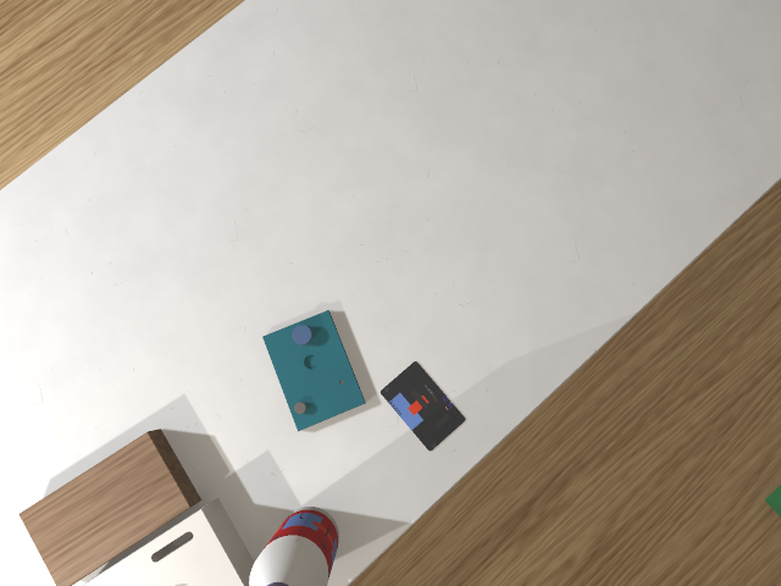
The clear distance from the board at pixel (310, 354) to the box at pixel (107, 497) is 5.0 in.
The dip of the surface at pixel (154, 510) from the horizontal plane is 0°.
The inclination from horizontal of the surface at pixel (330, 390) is 0°.
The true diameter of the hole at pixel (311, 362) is 0.6 in.
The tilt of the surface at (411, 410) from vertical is 90°.
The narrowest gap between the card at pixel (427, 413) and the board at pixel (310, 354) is 0.8 in.
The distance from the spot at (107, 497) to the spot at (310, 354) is 9.8 in.
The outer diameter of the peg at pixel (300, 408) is 0.5 in.
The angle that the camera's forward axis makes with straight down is 9°.
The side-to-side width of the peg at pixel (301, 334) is 0.8 in.
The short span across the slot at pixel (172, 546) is 0.3 in.
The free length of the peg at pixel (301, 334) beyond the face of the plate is 0.4 in.
